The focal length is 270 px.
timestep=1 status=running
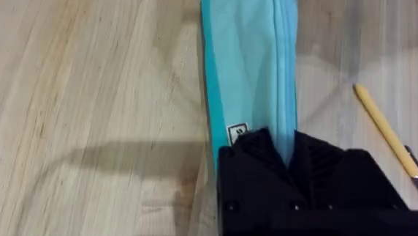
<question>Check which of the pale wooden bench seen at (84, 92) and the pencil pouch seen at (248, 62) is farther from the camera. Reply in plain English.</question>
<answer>Of the pale wooden bench seen at (84, 92) and the pencil pouch seen at (248, 62), the one sitting further away is the pale wooden bench.</answer>
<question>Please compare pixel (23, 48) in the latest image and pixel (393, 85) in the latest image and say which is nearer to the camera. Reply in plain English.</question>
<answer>From the camera's viewpoint, the closer of pixel (23, 48) in the latest image and pixel (393, 85) in the latest image is pixel (23, 48) in the latest image.</answer>
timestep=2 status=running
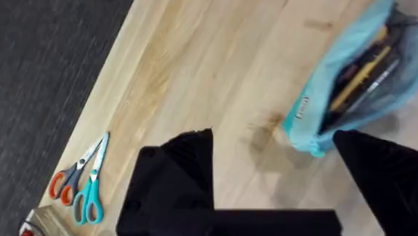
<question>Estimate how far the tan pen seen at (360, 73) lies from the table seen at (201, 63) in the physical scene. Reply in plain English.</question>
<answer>The estimated distance from the tan pen seen at (360, 73) to the table seen at (201, 63) is 26.9 centimetres.</answer>
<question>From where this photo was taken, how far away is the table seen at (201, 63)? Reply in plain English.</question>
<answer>The depth at the table seen at (201, 63) is 50.8 centimetres.</answer>
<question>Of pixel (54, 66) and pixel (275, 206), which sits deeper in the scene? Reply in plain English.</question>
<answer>In this photo, of pixel (54, 66) and pixel (275, 206), the more distant one is pixel (54, 66).</answer>
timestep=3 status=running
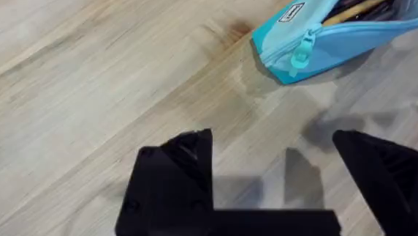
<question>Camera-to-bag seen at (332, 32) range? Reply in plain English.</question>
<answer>The depth at the bag seen at (332, 32) is 24.6 centimetres.</answer>
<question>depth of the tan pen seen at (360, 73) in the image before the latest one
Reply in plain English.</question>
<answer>The range from the camera to the tan pen seen at (360, 73) in the image before the latest one is 36.3 centimetres.</answer>
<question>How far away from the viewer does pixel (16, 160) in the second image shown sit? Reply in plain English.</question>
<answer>The camera sees pixel (16, 160) in the second image shown at a depth of 204.4 centimetres.</answer>
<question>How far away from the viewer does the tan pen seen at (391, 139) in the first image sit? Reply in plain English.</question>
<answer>Looking through the camera, the tan pen seen at (391, 139) in the first image is about 28.0 centimetres away.</answer>
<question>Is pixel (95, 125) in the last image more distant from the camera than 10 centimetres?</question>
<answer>Yes.</answer>
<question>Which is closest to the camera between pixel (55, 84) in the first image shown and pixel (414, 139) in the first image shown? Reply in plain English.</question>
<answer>In the depth comparison of pixel (55, 84) in the first image shown and pixel (414, 139) in the first image shown, the closer one is pixel (55, 84) in the first image shown.</answer>
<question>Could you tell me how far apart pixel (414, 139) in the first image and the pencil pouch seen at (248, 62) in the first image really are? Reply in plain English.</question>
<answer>Measured point to point, pixel (414, 139) in the first image and the pencil pouch seen at (248, 62) in the first image are 22.2 centimetres apart.</answer>
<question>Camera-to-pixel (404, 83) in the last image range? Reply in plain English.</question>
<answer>Pixel (404, 83) in the last image lies at roughly 34.1 centimetres from the camera.</answer>
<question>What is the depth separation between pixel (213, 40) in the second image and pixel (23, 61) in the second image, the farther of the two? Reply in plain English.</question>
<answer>The difference in camera distance, pixel (23, 61) in the second image minus pixel (213, 40) in the second image, is 158.9 centimetres.</answer>
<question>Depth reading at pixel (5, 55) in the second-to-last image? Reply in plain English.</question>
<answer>Along the camera's viewing axis, pixel (5, 55) in the second-to-last image is 219.6 centimetres out.</answer>
